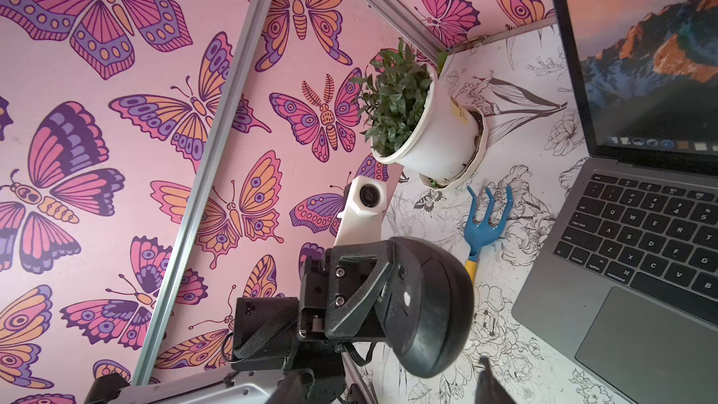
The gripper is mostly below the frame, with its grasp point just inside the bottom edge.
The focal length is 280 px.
the blue garden fork left/right from fingers:
Right by 14.9cm.
the blue garden fork distance to camera:
44.1cm.
